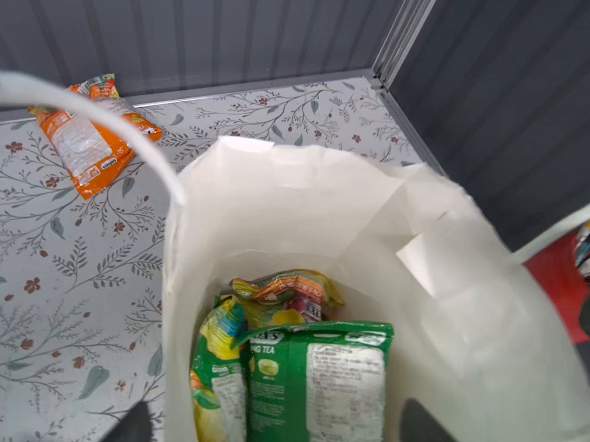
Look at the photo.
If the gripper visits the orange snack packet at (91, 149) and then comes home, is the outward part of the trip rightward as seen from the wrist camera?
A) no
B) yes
A

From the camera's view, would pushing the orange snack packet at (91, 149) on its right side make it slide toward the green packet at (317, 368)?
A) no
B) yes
A

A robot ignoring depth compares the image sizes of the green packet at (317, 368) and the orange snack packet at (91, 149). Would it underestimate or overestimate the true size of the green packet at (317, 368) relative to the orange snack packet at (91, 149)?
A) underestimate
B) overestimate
B

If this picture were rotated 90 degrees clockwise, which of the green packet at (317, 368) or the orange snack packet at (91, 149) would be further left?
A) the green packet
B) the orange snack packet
A

